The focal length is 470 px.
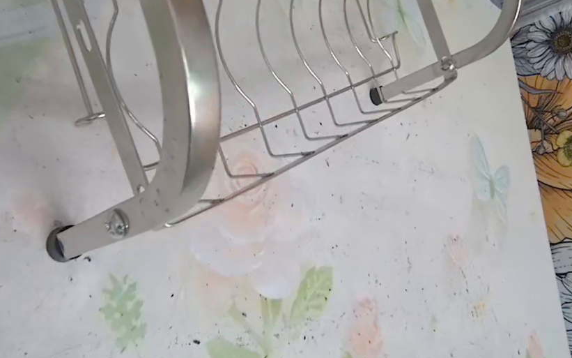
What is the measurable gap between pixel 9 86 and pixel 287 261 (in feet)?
0.646

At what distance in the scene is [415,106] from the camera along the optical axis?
49.9 centimetres

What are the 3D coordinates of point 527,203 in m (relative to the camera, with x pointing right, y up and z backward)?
(0.339, -0.029, -0.666)

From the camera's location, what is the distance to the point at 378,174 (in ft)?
1.402

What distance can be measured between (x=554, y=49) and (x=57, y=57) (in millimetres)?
802

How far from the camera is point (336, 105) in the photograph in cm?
40.2

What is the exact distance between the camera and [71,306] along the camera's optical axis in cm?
23.1

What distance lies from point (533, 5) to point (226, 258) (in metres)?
0.755

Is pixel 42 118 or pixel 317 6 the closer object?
pixel 42 118

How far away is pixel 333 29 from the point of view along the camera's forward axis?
41.9 cm

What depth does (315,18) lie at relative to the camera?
40.4cm

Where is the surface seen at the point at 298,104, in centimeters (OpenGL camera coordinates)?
(0.9, 5.7, -36.9)

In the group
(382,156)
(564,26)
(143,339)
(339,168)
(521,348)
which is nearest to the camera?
(143,339)

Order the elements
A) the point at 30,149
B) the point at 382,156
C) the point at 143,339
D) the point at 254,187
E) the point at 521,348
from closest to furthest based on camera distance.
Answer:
1. the point at 30,149
2. the point at 143,339
3. the point at 254,187
4. the point at 382,156
5. the point at 521,348

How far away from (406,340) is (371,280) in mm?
62

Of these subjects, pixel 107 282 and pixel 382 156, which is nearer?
pixel 107 282

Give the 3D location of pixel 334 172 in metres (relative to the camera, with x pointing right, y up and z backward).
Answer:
(0.039, 0.007, -0.385)

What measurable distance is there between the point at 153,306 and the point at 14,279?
0.070 m

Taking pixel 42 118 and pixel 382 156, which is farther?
pixel 382 156

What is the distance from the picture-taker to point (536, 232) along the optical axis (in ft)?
2.203

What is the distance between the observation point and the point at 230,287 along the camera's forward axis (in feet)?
0.972

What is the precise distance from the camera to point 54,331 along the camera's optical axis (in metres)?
0.224

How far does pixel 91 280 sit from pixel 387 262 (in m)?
0.255
